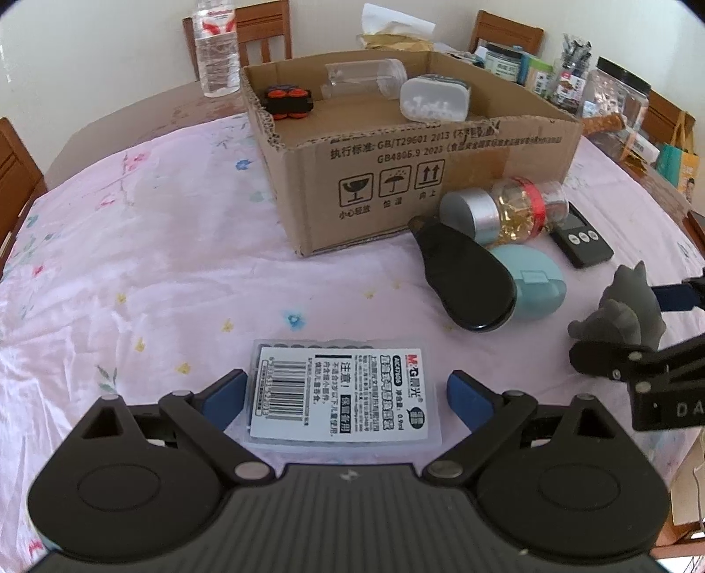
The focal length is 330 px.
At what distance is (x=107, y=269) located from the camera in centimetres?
19.0

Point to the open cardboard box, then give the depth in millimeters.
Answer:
(422, 176), 181 millimeters

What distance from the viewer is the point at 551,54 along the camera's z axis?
848 mm

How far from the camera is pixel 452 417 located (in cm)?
14.0

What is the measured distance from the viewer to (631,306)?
137mm

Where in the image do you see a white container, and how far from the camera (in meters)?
(434,99), 0.260 meters

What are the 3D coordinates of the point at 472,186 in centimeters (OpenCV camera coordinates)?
(8.3, -7.4, 20.2)

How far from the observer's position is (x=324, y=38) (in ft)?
3.300

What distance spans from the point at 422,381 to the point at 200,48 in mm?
513

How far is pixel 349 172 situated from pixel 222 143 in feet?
0.689

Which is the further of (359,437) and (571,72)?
(571,72)

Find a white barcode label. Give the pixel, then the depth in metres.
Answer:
[341, 396], 0.137 metres

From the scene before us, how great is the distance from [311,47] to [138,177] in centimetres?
115.1

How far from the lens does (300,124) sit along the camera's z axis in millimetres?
291

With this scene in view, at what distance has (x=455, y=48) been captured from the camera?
121.9 cm

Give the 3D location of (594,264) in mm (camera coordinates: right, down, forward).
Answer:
(190, -25, 202)

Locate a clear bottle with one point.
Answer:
(361, 79)

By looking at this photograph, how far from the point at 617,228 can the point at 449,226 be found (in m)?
0.201

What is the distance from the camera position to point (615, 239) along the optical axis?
223 mm

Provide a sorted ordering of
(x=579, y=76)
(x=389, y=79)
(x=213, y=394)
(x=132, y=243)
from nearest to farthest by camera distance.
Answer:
1. (x=213, y=394)
2. (x=132, y=243)
3. (x=389, y=79)
4. (x=579, y=76)
